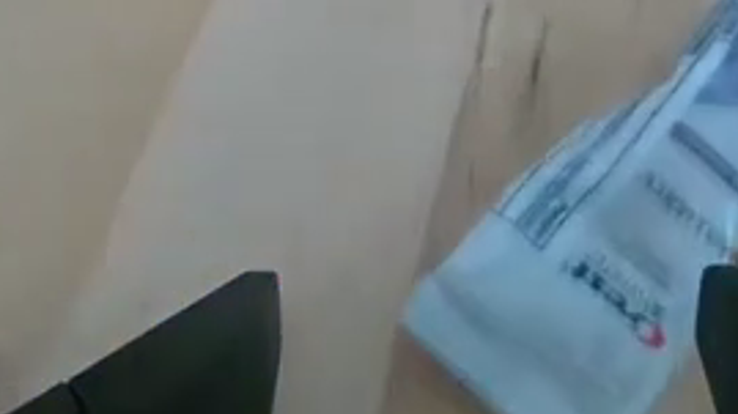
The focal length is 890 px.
what is distance of the small white toothpaste tube near x=662, y=193 to the camera
Answer in millimeters.
130 millimetres
Determine whether the spot at pixel x=42, y=39 is positioned at a distance of less than 110 millimetres from the camera.
no
How far does the camera sit from the spot at pixel x=385, y=119? Answer in millimeters.
145 millimetres
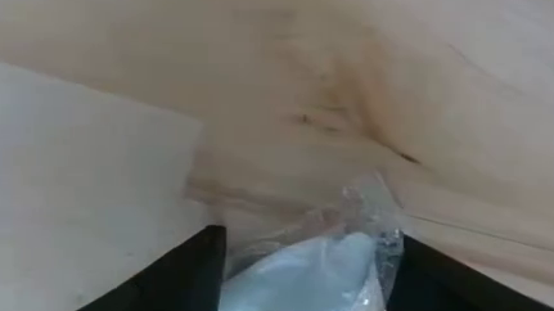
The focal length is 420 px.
what is distance of the spot at pixel x=437, y=219 to the camera
Answer in millimeters.
105 millimetres
Determine whether the spot at pixel x=126, y=100 is positioned at a distance of less than 120 millimetres from the camera.
yes
How far does the camera sit from the spot at pixel x=549, y=9? Answer in millimeters.
87 millimetres
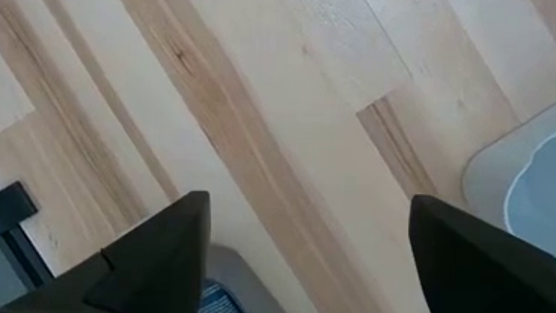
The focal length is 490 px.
what is distance of the spot at pixel x=101, y=63 to the camera
Answer in millimeters.
313 millimetres
Determine whether the spot at pixel x=357, y=252 is positioned at a distance of less than 130 millimetres from the camera.
no
How far does the camera sit from the spot at pixel x=244, y=250? Answer in millimeters.
326 millimetres
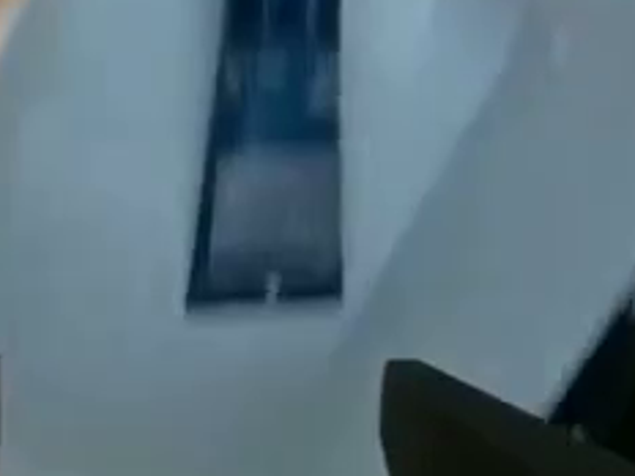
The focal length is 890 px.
what is distance of the spot at pixel x=231, y=395 to the camera
Answer in millimeters.
269 millimetres
Determine whether the spot at pixel x=351, y=53 is positioned at a distance of less than 130 millimetres from the camera.
no
How far does the camera sit from the spot at pixel x=190, y=214? Answer in millimeters.
250 millimetres
